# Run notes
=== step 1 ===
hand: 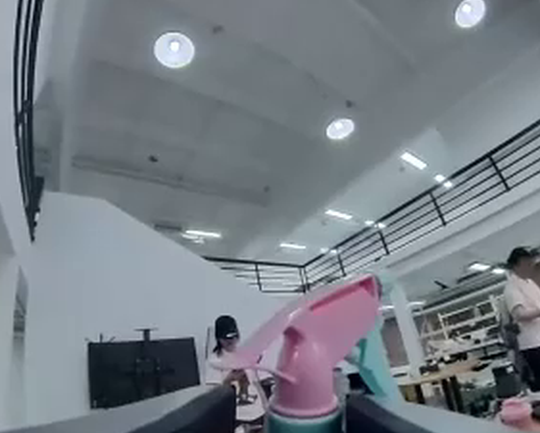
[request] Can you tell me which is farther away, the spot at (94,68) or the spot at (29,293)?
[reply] The spot at (94,68).
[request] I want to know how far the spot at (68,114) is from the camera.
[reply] 12.1 feet.
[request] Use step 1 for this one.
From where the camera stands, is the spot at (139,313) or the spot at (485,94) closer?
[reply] The spot at (139,313).
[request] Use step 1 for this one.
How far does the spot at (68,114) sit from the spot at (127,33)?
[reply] 4.7 feet.
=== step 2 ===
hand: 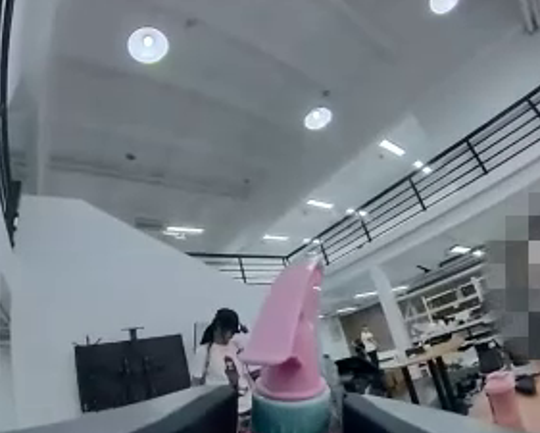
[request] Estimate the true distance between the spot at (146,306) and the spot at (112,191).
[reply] 9.2 feet.
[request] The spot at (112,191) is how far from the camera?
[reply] 16.5 feet.
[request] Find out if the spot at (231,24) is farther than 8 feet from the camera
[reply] Yes.
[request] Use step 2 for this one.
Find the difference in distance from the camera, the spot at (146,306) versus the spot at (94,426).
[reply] 10.1 feet.
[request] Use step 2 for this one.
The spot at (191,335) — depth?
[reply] 10.7 feet.
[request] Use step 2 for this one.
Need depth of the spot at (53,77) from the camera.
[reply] 10.8 feet.
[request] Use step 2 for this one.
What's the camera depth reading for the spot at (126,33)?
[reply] 10.4 feet.
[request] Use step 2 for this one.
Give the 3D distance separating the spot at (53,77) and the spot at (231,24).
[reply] 8.0 feet.
